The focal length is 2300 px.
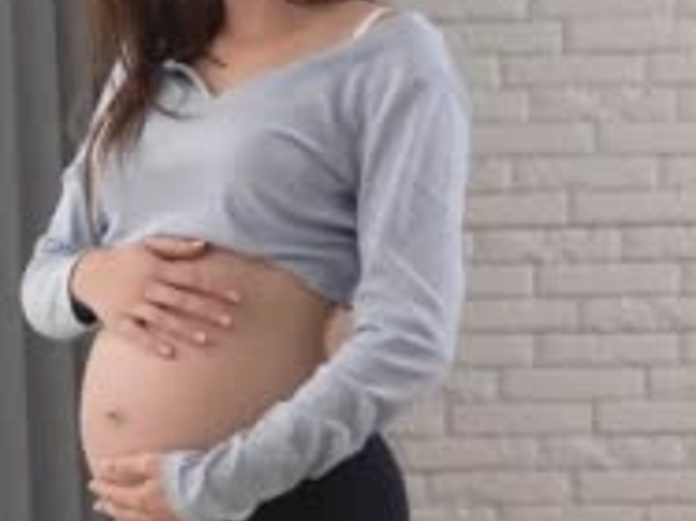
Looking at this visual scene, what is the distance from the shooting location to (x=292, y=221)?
1.83 meters

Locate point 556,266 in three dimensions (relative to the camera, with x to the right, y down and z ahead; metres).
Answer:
(0.34, 0.01, 3.77)

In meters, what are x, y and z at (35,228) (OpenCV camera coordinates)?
(-0.41, -0.04, 3.08)

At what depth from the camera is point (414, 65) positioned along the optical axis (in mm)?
1794

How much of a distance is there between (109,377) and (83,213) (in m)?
0.17

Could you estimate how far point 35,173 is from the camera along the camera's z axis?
10.1 feet

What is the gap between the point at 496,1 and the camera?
3.78 m

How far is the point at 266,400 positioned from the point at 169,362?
0.08 m

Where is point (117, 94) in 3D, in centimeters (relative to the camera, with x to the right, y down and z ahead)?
(-19, -14, 195)

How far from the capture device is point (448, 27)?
3.80 meters

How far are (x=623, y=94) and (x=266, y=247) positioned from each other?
1.99 m

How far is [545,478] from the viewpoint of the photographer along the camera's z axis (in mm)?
3786

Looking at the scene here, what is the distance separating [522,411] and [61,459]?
3.11 ft

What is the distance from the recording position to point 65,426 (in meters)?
3.13

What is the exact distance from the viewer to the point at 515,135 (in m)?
3.77

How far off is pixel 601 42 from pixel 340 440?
2.12m

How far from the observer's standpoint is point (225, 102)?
1.86 meters

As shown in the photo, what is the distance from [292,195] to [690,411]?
6.66 feet
